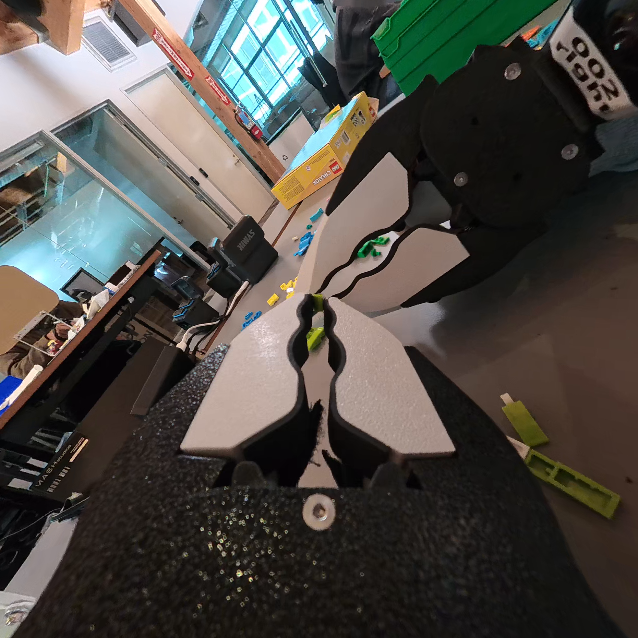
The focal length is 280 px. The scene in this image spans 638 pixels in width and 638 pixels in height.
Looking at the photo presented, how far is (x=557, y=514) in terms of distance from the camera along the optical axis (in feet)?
0.316

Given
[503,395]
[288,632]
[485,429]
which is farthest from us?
[503,395]

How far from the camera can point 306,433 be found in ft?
0.621

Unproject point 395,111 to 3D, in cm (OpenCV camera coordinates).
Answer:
(3.5, -9.4, 12.7)

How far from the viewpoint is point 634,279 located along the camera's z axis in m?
0.125

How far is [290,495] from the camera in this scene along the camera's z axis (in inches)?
2.02

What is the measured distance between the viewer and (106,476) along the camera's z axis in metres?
0.057

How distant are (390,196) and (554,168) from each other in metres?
0.067

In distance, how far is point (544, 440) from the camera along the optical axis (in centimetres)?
10.8

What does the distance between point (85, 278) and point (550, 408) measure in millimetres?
2817

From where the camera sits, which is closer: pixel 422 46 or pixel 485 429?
pixel 485 429

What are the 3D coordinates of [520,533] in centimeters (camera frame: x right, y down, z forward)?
(3.7, 3.9, 5.0)

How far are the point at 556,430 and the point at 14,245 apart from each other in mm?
4216

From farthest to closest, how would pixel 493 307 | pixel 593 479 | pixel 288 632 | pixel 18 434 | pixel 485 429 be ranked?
pixel 18 434 > pixel 493 307 > pixel 593 479 > pixel 485 429 > pixel 288 632

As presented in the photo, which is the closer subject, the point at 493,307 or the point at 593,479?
the point at 593,479

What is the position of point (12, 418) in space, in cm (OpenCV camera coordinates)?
(-126.4, 41.2, 112.2)

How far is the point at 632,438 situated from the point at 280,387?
12.2 cm

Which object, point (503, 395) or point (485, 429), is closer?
point (485, 429)

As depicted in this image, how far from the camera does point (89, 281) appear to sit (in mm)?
2160

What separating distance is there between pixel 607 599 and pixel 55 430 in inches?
158.74

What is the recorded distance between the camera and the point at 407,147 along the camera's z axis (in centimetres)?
12.9

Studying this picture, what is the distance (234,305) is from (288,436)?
17.09 inches

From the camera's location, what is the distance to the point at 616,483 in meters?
0.092
